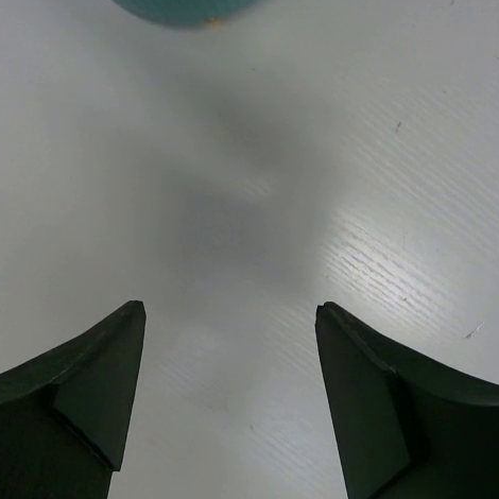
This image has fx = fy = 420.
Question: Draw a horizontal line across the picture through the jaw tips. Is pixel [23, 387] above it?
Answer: No.

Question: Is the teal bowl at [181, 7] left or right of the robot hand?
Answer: Left.

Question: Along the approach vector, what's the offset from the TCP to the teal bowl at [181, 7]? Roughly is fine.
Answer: 14 cm.

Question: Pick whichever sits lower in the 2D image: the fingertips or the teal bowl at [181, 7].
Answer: The fingertips.

